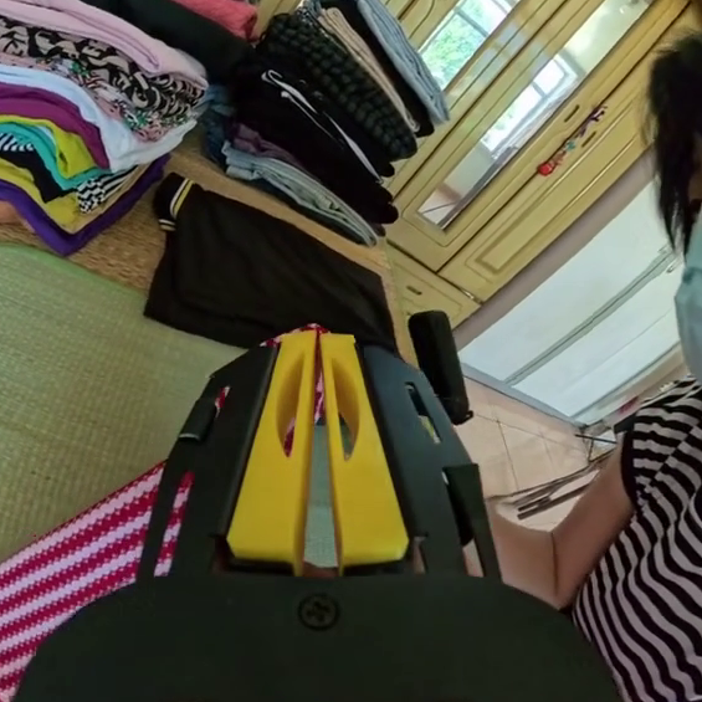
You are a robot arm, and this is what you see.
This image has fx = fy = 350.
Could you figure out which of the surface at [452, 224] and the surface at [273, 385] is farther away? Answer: the surface at [452, 224]
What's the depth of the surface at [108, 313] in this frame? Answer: 0.318 metres
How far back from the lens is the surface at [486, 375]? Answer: 2.112 metres
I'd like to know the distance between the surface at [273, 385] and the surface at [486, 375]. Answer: 2.200 metres
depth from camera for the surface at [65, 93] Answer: 0.210 metres
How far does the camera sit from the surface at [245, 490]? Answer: 0.071 metres
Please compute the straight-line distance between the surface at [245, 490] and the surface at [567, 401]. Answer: 3.061 metres
